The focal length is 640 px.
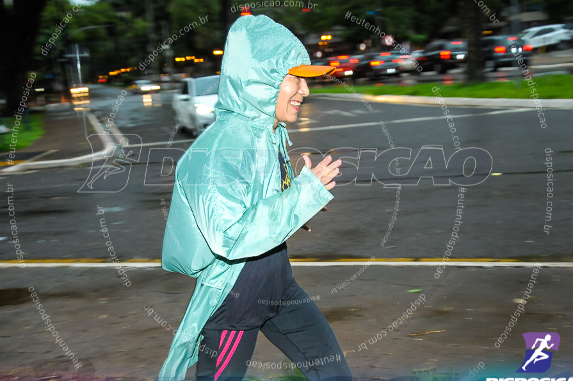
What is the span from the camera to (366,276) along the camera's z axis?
227 inches

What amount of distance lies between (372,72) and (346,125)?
18444 millimetres

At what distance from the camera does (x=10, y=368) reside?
14.3 ft

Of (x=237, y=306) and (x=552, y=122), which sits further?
(x=552, y=122)

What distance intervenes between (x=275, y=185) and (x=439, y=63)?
34.5m

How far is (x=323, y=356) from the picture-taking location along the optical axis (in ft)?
8.58

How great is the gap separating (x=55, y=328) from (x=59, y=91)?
181 ft

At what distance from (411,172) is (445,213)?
9.26 ft

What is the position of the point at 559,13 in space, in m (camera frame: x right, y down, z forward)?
(21.94, -14.22, 51.19)

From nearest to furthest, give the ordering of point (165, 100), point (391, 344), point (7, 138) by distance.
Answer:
point (391, 344)
point (7, 138)
point (165, 100)

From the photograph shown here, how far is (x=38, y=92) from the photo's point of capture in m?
53.7

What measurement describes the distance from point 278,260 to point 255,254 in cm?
36

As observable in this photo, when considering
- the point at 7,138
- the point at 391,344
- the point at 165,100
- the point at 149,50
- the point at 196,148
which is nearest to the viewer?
the point at 196,148

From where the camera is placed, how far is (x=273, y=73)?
2.40m

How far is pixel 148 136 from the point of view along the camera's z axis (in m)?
19.7

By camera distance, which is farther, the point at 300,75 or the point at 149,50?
the point at 149,50

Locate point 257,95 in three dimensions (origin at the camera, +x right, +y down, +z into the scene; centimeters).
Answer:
(-11, -36, 240)

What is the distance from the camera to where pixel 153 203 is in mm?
9827

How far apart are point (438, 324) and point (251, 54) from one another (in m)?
2.90

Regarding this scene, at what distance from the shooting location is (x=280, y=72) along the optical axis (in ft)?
7.92

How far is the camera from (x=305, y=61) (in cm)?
253

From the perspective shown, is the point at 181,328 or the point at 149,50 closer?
the point at 181,328

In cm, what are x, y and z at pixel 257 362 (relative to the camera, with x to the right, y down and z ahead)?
(-19, 114, 420)
